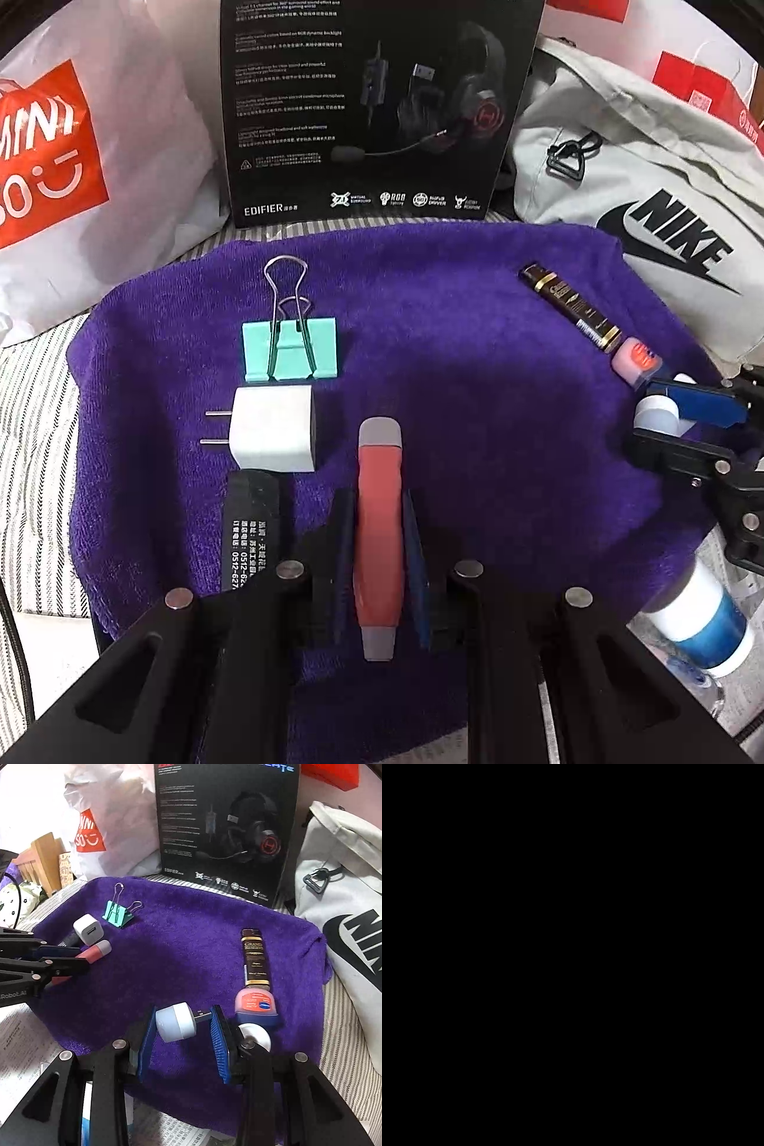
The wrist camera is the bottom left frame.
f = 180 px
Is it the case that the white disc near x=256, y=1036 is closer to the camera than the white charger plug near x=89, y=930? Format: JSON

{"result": true}

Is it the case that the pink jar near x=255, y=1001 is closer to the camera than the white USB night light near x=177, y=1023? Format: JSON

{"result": false}

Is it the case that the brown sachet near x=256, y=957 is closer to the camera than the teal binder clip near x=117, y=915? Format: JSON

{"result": true}

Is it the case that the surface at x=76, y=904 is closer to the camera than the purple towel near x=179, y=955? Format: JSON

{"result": false}

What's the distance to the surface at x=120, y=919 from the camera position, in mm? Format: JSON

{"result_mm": 213}

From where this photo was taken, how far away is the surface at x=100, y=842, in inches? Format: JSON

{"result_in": 9.0}

